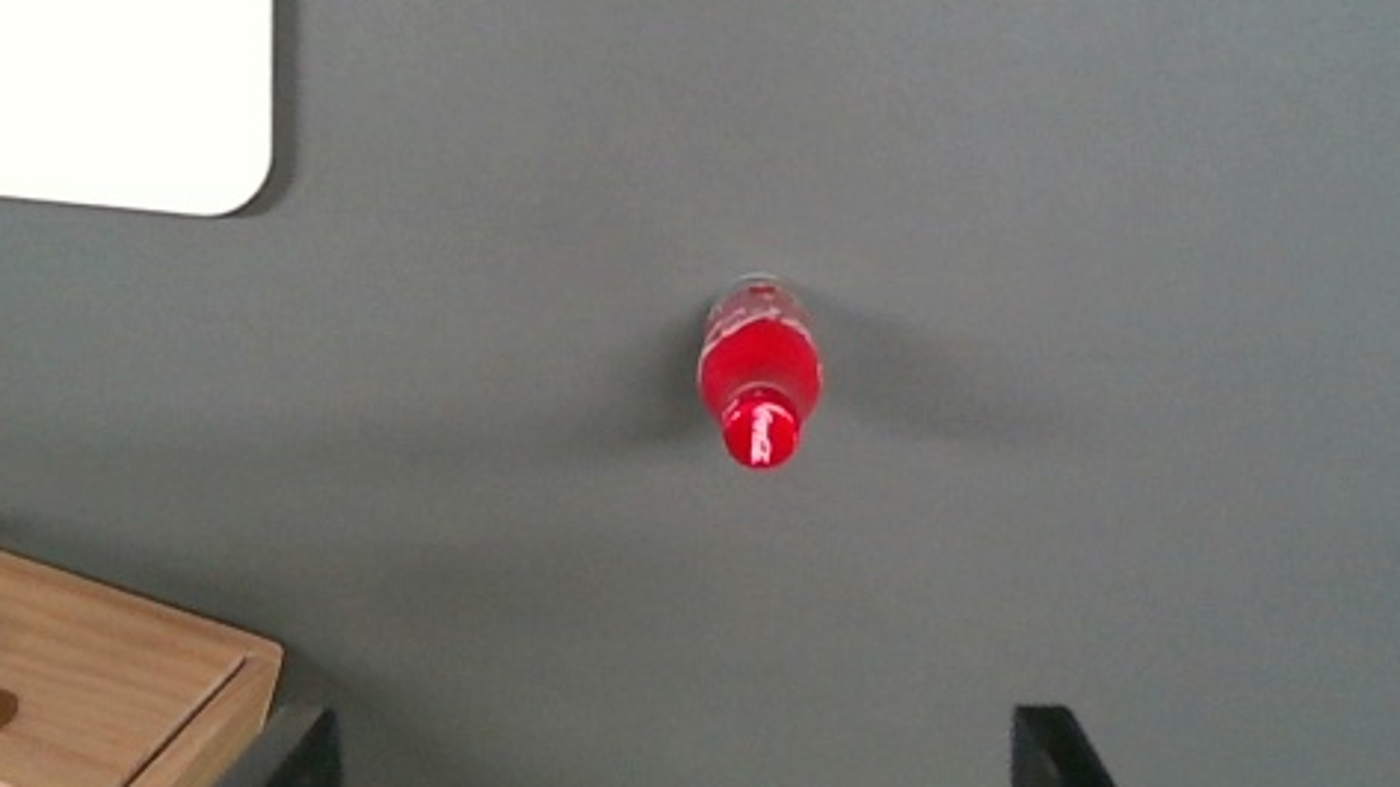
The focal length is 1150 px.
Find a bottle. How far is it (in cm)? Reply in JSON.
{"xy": [759, 371], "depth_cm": 43.3}
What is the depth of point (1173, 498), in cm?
60.0
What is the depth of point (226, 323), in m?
0.584
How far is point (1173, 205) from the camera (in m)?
0.567
